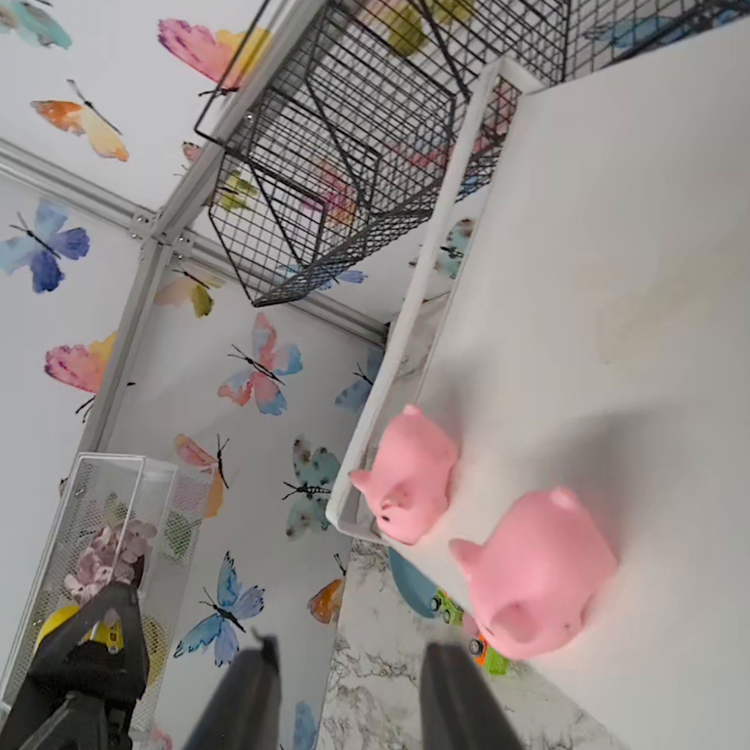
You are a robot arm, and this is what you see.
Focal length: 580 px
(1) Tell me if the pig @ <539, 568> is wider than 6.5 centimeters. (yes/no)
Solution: No
